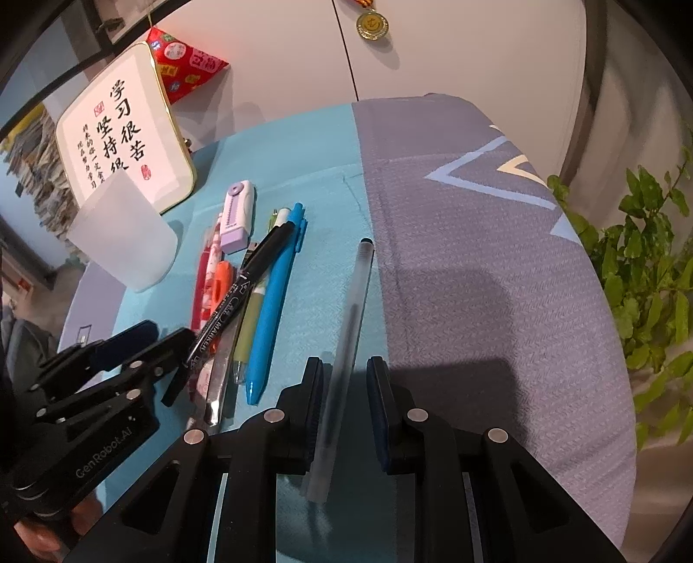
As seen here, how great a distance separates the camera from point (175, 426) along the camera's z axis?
130mm

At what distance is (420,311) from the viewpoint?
13.8cm

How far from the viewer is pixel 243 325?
0.482 feet

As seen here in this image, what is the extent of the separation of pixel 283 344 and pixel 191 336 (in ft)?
0.189

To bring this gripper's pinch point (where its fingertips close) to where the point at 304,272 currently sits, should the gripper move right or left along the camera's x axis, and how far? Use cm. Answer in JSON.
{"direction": "left", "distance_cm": 2.6}

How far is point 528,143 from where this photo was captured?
0.459 metres

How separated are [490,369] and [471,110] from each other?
0.310 meters

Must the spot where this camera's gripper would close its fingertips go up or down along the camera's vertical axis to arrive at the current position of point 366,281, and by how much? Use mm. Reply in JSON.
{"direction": "up", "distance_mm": 45}

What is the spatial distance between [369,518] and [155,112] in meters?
0.397

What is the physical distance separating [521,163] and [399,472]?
9.90 inches

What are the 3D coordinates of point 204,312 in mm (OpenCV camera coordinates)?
(-92, 11, 159)

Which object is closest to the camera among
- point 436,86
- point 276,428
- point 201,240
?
point 276,428

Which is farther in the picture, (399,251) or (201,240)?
(201,240)

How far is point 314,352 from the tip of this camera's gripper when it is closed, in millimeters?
21

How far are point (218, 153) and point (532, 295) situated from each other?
39.3 centimetres

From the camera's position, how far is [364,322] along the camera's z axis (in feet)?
0.465

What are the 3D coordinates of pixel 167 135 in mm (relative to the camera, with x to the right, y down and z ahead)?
(-199, -181, 211)

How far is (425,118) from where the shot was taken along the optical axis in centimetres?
24.3

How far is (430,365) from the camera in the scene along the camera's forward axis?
0.402 ft

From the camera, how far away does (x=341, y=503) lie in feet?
0.315

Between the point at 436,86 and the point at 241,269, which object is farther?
the point at 436,86

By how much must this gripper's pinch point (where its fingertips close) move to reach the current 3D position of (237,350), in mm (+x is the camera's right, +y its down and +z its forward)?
(-61, -6, 10)

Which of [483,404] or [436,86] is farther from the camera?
[436,86]

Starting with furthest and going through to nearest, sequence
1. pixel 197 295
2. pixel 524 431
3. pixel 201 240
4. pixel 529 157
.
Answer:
pixel 529 157, pixel 201 240, pixel 197 295, pixel 524 431

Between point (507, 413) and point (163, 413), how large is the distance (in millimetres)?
203

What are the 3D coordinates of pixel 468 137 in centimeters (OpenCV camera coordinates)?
(12.3, -15.7, 20.9)

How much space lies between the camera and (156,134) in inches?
8.10
